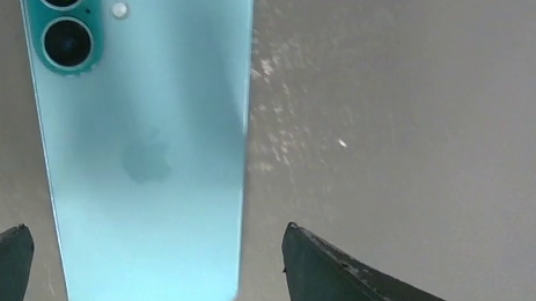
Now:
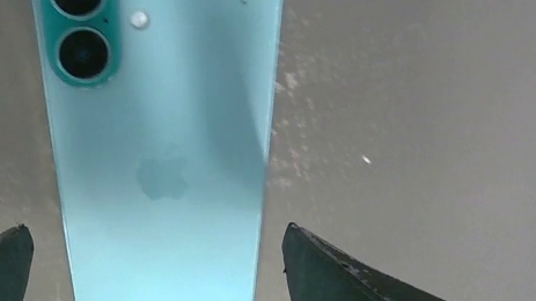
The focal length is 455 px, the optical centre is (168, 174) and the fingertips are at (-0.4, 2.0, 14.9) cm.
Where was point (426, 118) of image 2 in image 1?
[398, 103]
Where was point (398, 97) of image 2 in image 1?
[370, 82]
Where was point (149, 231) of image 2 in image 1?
[136, 215]
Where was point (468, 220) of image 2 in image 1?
[447, 204]
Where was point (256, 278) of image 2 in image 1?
[240, 261]
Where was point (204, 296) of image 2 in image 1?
[191, 280]
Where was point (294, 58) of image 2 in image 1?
[268, 45]
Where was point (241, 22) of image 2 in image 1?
[216, 11]
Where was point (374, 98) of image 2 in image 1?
[347, 84]
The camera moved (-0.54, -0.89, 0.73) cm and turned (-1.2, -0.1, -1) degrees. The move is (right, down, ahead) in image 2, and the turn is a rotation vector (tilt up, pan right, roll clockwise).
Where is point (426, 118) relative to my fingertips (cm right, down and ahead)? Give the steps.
Match in image 1: (398, 103)
Lens distortion: small
Without the rotation = (398, 103) rotated by (1.2, 0.1, 1) degrees = (401, 97)
Parallax in x = 401 - 426 = -25 px
Pixels from centre = 401 - 168 = 233 px
Depth = (focal length · move right - pixels from centre · move ahead) / parallax = (455 · (-0.54) - 233 · 0.73) / (-25) = (-245.7 - 170.09) / (-25) = -415.79 / (-25) = 16.6 cm
Right of the camera = (x - centre x) · depth / focal length = (426 - 168) · 16.6 / 455 = 9.4 cm
Down from the camera = (y - centre y) · depth / focal length = (118 - 174) · 16.6 / 455 = -2.0 cm
Offset = (right, down, depth) - fingertips = (9.4, -2.0, 16.6) - (-0.4, 2.0, 14.9) = (9.8, -4.0, 1.7) cm
Would closing now pinch that exact spot? no
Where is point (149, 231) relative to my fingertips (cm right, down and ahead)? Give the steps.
Match in image 1: (136, 215)
Lens distortion: small
Without the rotation = (136, 215) rotated by (1.2, 0.1, 1) degrees = (136, 205)
Parallax in y = 205 - 231 = -26 px
Pixels from centre = 205 - 174 = 31 px
Depth = (focal length · move down - pixels from centre · move ahead) / parallax = (455 · (-0.89) - 31 · 0.73) / (-26) = (-404.95 - 22.63) / (-26) = -427.58 / (-26) = 16.4 cm
Right of the camera = (x - centre x) · depth / focal length = (149 - 168) · 16.4 / 455 = -0.7 cm
Down from the camera = (y - centre y) · depth / focal length = (231 - 174) · 16.4 / 455 = 2.1 cm
Offset = (right, down, depth) - fingertips = (-0.7, 2.1, 16.4) - (-0.4, 2.0, 14.9) = (-0.3, 0.1, 1.5) cm
Would closing now pinch that exact spot? maybe
